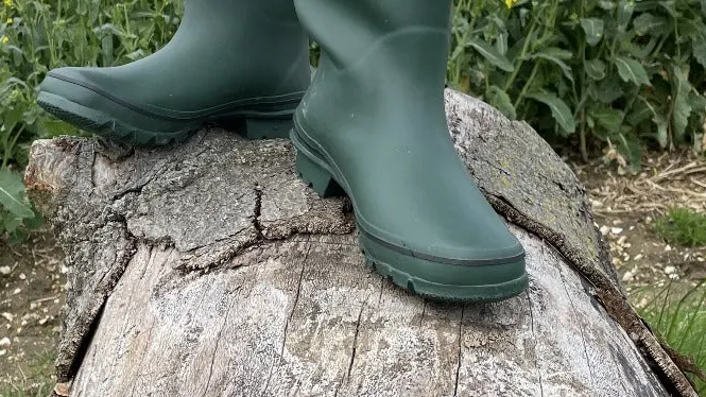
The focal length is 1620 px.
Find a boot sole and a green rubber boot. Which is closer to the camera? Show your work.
Boot sole: pixel (157, 134), depth ≈ 140.1 cm
Green rubber boot: pixel (392, 70), depth ≈ 116.6 cm
Depths: 116.6 < 140.1
Closer to the camera: green rubber boot
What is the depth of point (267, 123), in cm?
144.3
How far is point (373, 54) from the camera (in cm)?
117.1
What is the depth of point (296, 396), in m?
1.00
